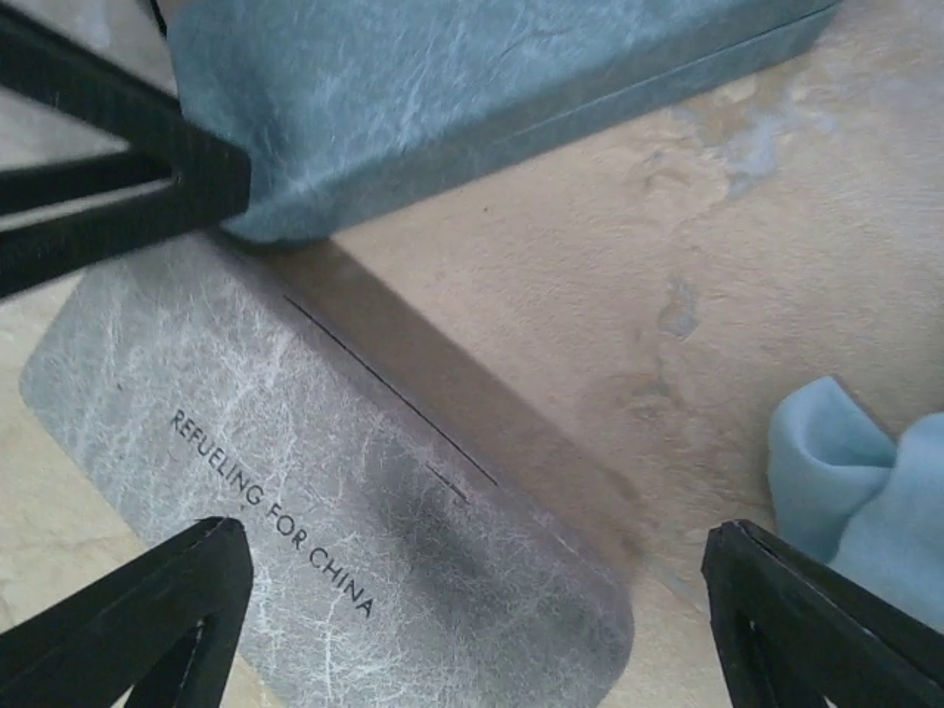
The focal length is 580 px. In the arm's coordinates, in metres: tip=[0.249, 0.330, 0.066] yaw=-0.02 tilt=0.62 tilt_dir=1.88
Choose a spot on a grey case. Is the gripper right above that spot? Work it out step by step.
Grey case: pixel (418, 583)
Going straight down, the gripper lands at: (501, 529)
Error right in the image ≈ -0.017 m
Error up in the image ≈ -0.011 m
Image right, in the arm's axes = (cos(yaw), sin(yaw)) = (cos(-0.02), sin(-0.02)) = (1.000, -0.020)
Image up, in the arm's axes = (-sin(yaw), cos(yaw)) = (0.020, 1.000)
Move = error right × image right + error up × image up = -0.017 × (1.000, -0.020) + (-0.011) × (0.020, 1.000) = (-0.017, -0.011) m
New position = tip + move = (0.249, 0.330) + (-0.017, -0.011) = (0.232, 0.319) m
Distance to move = √((-0.017)² + (-0.011)²) = 0.02025 m
Lined up (within 0.02 m)? 0.02025 ≥ 0.02, so no
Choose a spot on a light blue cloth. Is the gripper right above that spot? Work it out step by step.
Light blue cloth: pixel (857, 494)
Going straight down, the gripper lands at: (501, 529)
Error right in the image ≈ 0.071 m
Error up in the image ≈ 0.007 m
Image right, in the arm's axes = (cos(yaw), sin(yaw)) = (cos(-0.02), sin(-0.02)) = (1.000, -0.020)
Image up, in the arm's axes = (-sin(yaw), cos(yaw)) = (0.020, 1.000)
Move = error right × image right + error up × image up = 0.071 × (1.000, -0.020) + 0.007 × (0.020, 1.000) = (0.071, 0.006) m
New position = tip + move = (0.249, 0.330) + (0.071, 0.006) = (0.320, 0.336) m
Distance to move = √(0.071² + 0.006²) = 0.071 m
Lined up (within 0.02 m)? 0.071 ≥ 0.02, so no
